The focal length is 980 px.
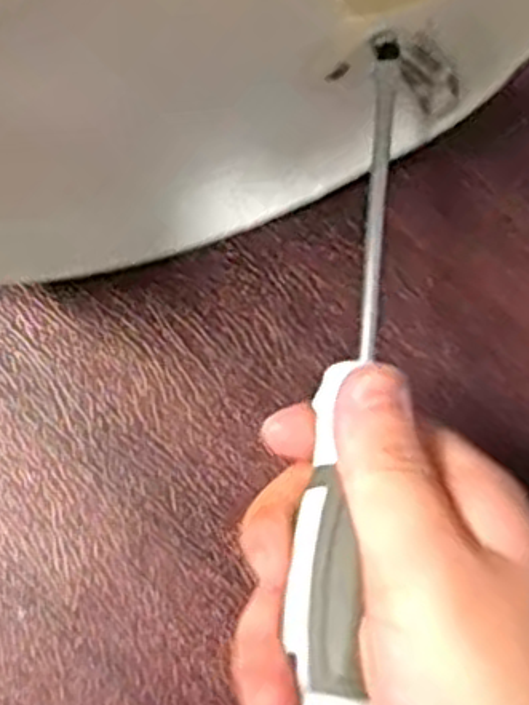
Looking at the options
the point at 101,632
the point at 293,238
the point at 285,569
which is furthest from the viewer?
the point at 293,238

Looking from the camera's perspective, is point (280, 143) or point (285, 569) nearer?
point (285, 569)

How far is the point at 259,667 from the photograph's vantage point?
22.4 cm

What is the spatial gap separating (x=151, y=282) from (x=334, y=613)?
15.0 cm

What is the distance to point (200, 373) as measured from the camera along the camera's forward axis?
33.2 cm

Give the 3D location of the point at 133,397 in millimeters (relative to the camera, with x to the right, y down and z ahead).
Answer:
(-44, 15, 328)

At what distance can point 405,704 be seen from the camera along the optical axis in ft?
0.651

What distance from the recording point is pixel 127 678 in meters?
0.311

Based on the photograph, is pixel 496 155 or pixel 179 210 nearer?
pixel 179 210

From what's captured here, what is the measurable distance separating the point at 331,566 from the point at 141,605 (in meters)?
0.110

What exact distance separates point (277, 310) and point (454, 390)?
0.066 m

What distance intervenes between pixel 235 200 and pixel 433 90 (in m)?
0.073

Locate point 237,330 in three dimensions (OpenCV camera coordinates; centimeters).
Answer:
(-1.0, -0.8, 33.6)

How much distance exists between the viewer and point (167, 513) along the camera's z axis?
1.055ft

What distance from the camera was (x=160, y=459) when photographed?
12.78 inches

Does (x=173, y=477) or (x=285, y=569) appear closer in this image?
(x=285, y=569)

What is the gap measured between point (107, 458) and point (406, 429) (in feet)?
0.421

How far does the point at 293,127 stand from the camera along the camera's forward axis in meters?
0.315

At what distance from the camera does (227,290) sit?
339mm

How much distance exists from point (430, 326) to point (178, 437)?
96 millimetres

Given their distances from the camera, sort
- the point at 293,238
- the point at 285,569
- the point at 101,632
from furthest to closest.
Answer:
the point at 293,238
the point at 101,632
the point at 285,569

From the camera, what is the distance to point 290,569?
0.232m

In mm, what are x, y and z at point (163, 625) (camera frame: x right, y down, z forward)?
(-33, 88, 315)
